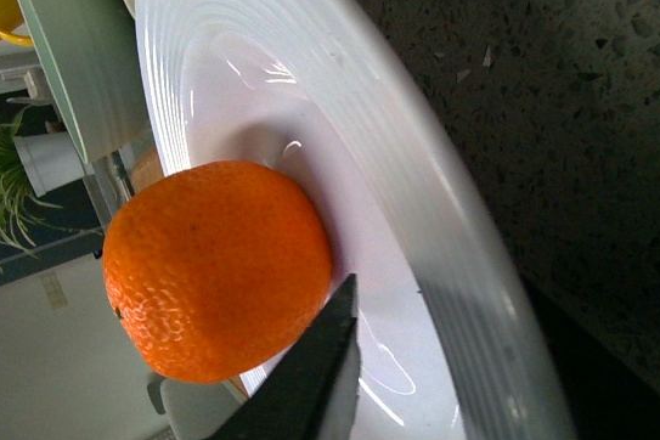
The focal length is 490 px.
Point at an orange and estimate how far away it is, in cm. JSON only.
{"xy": [218, 265], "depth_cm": 13.5}
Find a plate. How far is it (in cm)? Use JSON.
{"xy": [266, 68], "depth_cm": 14.0}
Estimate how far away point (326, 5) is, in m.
0.068
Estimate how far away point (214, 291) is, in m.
0.133
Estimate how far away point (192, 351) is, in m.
0.134
